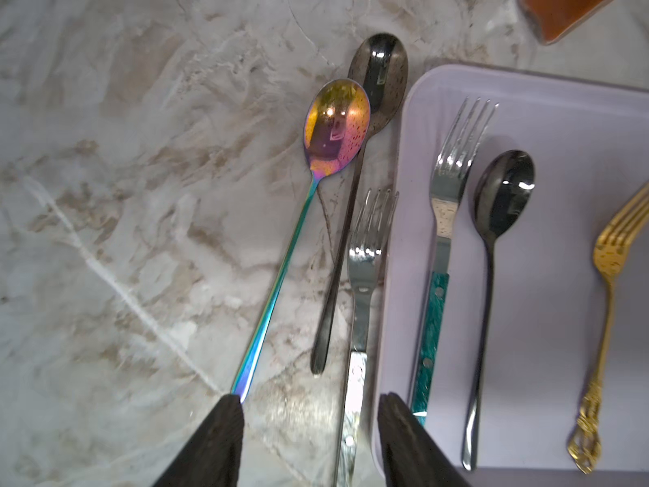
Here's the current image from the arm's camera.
Query: If the gold fork located at (614,253) slid into the marble-handled fork located at (363,262), which way would the marble-handled fork located at (363,262) get knocked from the camera's view, left or right?
Result: Left
Query: If the image were mirrored left to right before planning, on which side, left or right, would the black spoon located at (504,190) appear?
Result: Left
Query: To make space for a caption beside the gold fork located at (614,253), away from the teal-handled fork located at (441,237), should the image be padded on the left or right edge?
Result: Right
Query: If the arm is centered on the dark spoon located at (380,72) and needs to be centered on the black spoon located at (504,190), does it move left or right in the camera view?
Result: Right
Query: Suppose the rainbow spoon located at (336,123) gets carried past the teal-handled fork located at (441,237) to its far side. Would it go left or right across the image?
Result: Right
